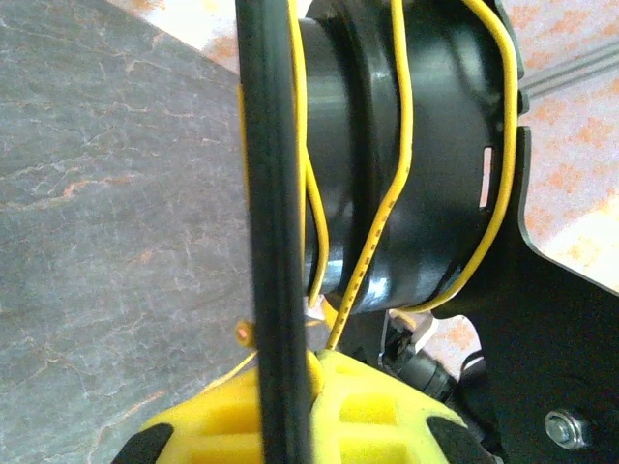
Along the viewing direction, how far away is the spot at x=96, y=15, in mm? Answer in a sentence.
From where the picture was taken, the spot at x=96, y=15 is about 490 mm away.
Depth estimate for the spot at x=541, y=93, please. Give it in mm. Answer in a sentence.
The spot at x=541, y=93 lies at roughly 763 mm from the camera.
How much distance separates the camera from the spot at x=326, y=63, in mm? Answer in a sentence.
The image puts the spot at x=326, y=63 at a depth of 97 mm.
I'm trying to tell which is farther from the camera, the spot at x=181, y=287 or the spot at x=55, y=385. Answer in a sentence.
Of the spot at x=181, y=287 and the spot at x=55, y=385, the one farther from the camera is the spot at x=181, y=287.
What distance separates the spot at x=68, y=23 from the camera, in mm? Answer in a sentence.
Along the camera's viewing axis, the spot at x=68, y=23 is 460 mm out.
